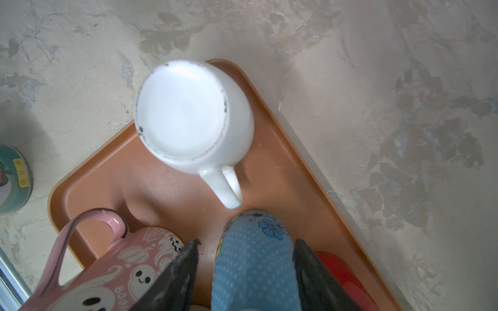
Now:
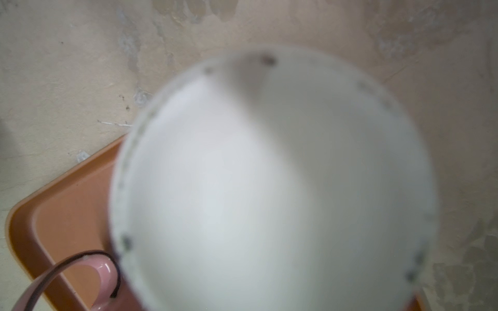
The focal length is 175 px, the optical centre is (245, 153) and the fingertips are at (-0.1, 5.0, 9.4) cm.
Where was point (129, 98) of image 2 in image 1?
[128, 105]
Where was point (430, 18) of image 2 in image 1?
[304, 31]
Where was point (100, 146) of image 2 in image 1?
[110, 139]
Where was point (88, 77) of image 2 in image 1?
[102, 96]
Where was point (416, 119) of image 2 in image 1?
[311, 91]
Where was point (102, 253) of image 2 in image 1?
[113, 211]
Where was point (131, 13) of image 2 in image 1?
[127, 54]
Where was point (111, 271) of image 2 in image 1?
[119, 223]
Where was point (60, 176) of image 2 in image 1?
[85, 160]
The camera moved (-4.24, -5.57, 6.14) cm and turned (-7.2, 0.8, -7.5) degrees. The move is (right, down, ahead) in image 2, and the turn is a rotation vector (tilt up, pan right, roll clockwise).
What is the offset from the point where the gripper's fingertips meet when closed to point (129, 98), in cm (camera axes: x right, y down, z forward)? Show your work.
Same point in image 1: (128, 105)
Lens distortion: small
With the camera's turn undone = (128, 105) rotated by (7.2, -0.8, 7.5) degrees = (128, 64)
Shift in y = 64 - 98 = -34 px
Pixels from centre = 64 - 153 = -89 px
Depth = (focal length * move down - pixels from centre * move ahead) / shift = (175 * (-5.57) - (-89) * 6.14) / (-34) = (-974.75 - (-546.46)) / (-34) = -428.29 / (-34) = 12.6 cm
Right of the camera ≈ -8.4 cm
Down from the camera ≈ -3.7 cm
From the fingertips = (right, down, depth) - fingertips = (-8.4, -3.7, 12.6) - (-0.1, 5.0, 9.4) = (-8.3, -8.7, 3.2) cm
Between the fingers? no
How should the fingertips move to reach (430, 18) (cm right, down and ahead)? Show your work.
Same point in image 1: (304, 31)
Lens distortion: small
With the camera's turn undone = (304, 31) rotated by (7.2, -0.8, 7.5) degrees = (325, 6)
Shift in x = 325 - 430 = -105 px
Pixels from centre = 325 - 245 = 80 px
Depth = (focal length * move right - pixels from centre * move ahead) / shift = (175 * (-4.24) - 80 * 6.14) / (-105) = (-742 - 491.2) / (-105) = -1233.2 / (-105) = 11.7 cm
Right of the camera ≈ 12.4 cm
Down from the camera ≈ -8.4 cm
From the fingertips = (right, down, depth) - fingertips = (12.4, -8.4, 11.7) - (-0.1, 5.0, 9.4) = (12.5, -13.4, 2.3) cm
Between the fingers? no
